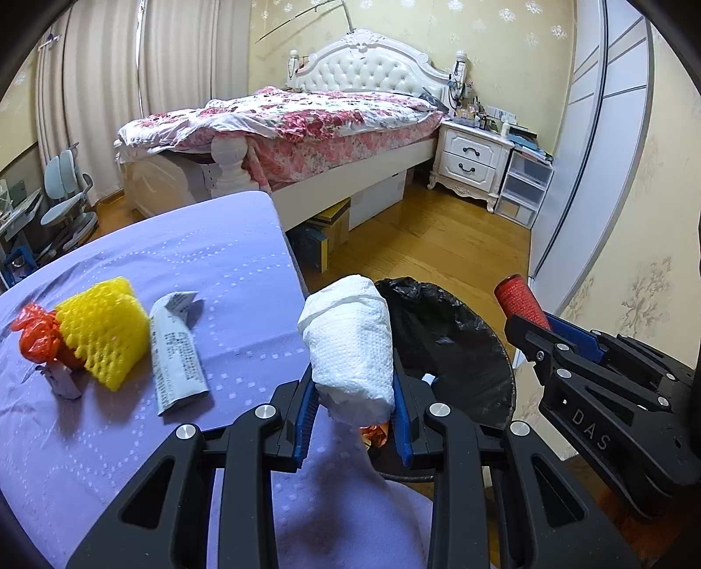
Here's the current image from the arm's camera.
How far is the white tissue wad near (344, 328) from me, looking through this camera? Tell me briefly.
The depth is 9.8 cm.

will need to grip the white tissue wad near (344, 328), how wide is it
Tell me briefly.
Approximately 3.2 cm.

